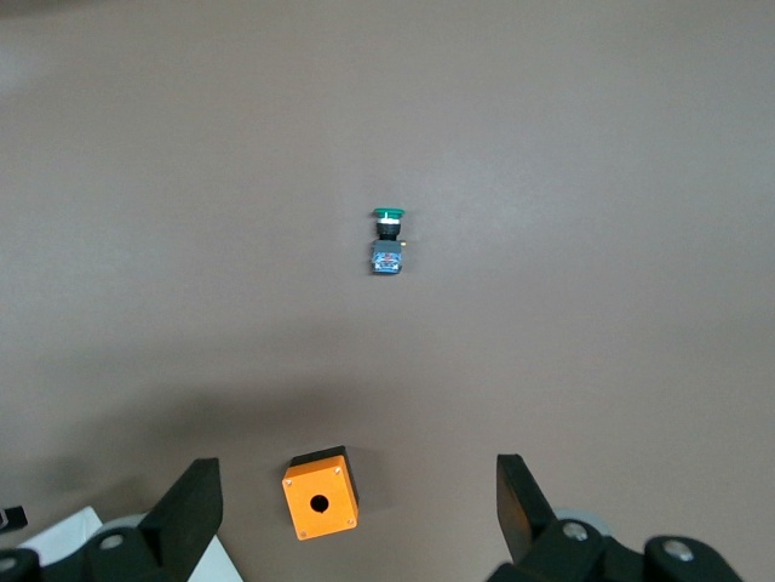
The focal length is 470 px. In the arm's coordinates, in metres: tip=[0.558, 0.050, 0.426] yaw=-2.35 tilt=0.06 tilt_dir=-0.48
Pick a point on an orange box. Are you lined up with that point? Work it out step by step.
Orange box: pixel (319, 485)
Spot straight below the gripper: (384, 319)
Error right in the picture: about -0.078 m
Error up in the picture: about -0.187 m
Picture right, in the arm's axes = (cos(yaw), sin(yaw)) = (cos(-2.35), sin(-2.35)) = (-0.703, -0.711)
Picture up, in the arm's axes = (-sin(yaw), cos(yaw)) = (0.711, -0.703)
Move = error right * picture right + error up * picture up = -0.078 * (-0.703, -0.711) + (-0.187) * (0.711, -0.703) = (-0.078, 0.187) m
New position = tip + move = (0.558, 0.050) + (-0.078, 0.187) = (0.480, 0.237) m
Distance to move = sqrt((-0.078)^2 + 0.187^2) = 0.203 m
Lined up (within 0.02 m)? 0.203 >= 0.02, so no
